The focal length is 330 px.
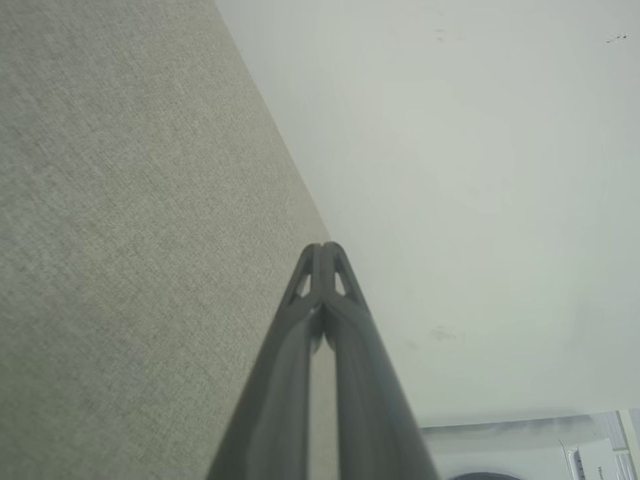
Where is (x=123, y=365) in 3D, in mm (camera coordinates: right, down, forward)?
(-96, 61, 164)

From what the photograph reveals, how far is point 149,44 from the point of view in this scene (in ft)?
0.725

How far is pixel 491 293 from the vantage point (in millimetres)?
791

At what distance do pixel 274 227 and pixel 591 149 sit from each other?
0.624 m

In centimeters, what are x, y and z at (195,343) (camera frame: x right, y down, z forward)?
(-7.5, 6.3, 20.3)

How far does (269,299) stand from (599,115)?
65.3 centimetres

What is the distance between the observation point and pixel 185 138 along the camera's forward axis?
23.2 cm

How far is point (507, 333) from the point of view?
0.863 metres

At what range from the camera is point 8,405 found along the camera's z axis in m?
0.124

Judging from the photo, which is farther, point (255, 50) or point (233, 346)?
point (255, 50)

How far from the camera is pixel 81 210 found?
0.159 meters

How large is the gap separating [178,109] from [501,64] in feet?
1.721

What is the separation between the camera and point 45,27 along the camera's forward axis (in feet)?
0.519

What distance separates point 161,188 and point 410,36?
48.6 centimetres

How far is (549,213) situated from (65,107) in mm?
780

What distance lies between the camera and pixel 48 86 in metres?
0.154

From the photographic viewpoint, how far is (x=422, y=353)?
959 mm

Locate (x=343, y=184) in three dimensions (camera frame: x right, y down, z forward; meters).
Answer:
(0.051, -0.116, 0.671)

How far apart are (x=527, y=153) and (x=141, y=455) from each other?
0.694 metres

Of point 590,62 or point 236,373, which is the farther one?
point 590,62

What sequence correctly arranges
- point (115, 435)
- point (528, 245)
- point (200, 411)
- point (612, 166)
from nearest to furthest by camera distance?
point (115, 435), point (200, 411), point (612, 166), point (528, 245)

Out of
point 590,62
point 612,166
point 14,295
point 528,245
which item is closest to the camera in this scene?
point 14,295
